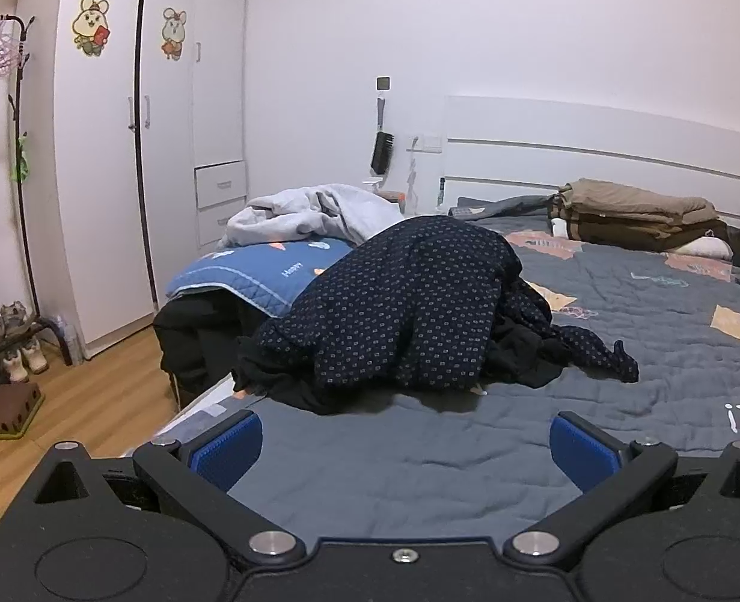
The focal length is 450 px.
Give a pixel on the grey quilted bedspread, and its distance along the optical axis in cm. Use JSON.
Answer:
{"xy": [694, 390], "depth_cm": 55.2}

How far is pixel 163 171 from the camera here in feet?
5.850

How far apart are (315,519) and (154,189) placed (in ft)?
5.791

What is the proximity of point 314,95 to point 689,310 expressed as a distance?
6.220 ft

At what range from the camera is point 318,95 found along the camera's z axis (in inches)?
80.87

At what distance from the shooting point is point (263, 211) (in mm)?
1103

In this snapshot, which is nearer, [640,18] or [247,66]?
[640,18]

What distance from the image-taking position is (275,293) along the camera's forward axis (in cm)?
89.3

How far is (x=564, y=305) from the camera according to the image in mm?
889

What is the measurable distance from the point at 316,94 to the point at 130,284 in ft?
4.090

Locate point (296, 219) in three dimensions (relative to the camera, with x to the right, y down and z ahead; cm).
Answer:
(-17.8, -19.6, 106.5)

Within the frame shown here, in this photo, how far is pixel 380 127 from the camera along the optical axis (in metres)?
1.985

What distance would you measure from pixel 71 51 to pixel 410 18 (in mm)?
1444

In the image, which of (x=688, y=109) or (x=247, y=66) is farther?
(x=247, y=66)

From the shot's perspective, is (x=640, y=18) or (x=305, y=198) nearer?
(x=305, y=198)

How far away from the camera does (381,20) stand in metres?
1.800

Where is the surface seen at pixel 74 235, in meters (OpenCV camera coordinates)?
(-1.131, -0.247, 1.432)

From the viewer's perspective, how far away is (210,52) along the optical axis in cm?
188.0
